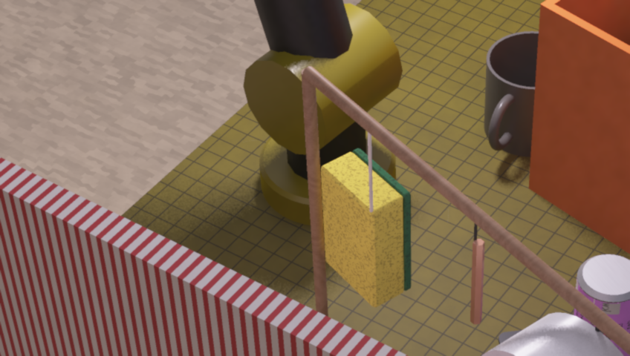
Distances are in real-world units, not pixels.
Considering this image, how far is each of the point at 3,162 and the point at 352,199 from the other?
0.28 metres

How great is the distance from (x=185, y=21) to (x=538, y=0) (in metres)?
1.15

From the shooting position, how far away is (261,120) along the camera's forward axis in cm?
148.0

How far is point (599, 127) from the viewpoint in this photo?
55.75 inches

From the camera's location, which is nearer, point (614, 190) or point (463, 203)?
point (463, 203)

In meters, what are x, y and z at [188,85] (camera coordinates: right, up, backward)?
(-0.213, 0.156, -2.680)

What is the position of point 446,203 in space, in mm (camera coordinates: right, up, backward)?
(127, -25, -1532)

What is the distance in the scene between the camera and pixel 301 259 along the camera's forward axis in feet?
4.87

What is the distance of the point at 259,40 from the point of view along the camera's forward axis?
276.5cm

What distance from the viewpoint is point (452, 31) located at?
1.74 metres

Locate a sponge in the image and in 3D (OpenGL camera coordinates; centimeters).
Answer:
(365,233), at (3.6, -3.9, -111.9)

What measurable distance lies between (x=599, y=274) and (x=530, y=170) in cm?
27.3

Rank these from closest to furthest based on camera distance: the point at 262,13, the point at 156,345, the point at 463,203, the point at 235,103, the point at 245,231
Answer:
the point at 156,345 < the point at 463,203 < the point at 262,13 < the point at 245,231 < the point at 235,103

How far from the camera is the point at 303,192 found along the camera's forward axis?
4.925 feet

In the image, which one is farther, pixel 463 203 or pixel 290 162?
pixel 290 162

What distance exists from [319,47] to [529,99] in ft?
0.77

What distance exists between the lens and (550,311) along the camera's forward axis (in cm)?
142.3

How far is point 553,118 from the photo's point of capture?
1460mm
